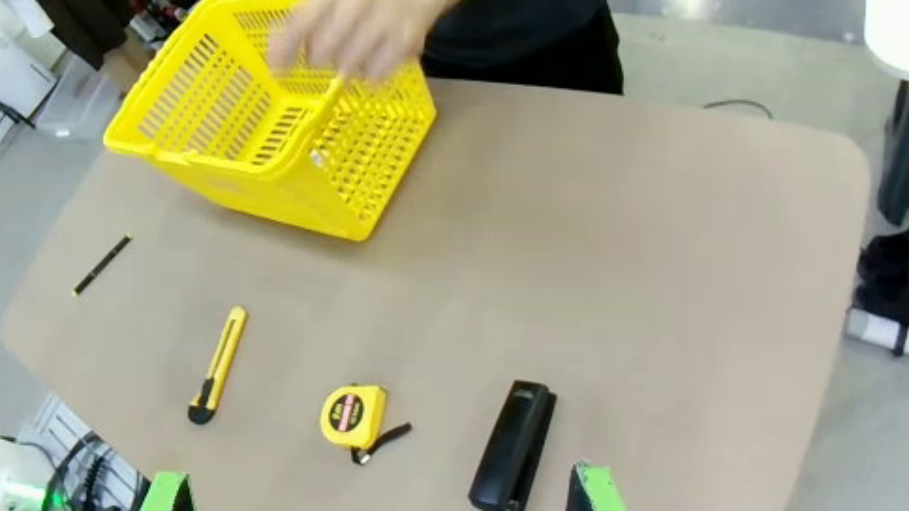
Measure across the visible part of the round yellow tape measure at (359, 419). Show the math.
Actual span ≈ 6.8 cm
Endpoints: (337, 389), (378, 445)
Apparent span = √((378 − 337)² + (445 − 389)²) = 69 px
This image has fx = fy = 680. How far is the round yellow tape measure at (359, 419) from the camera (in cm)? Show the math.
Depth = focal length × actual span ÷ apparent span = 680 × 6.8 ÷ 69 = 67.0 cm
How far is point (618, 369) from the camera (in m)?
0.551
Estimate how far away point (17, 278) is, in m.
2.953
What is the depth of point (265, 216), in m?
0.842
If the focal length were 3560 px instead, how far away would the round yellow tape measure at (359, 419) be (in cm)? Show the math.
Depth = focal length × actual span ÷ apparent span = 3560 × 6.8 ÷ 69 = 350.8 cm
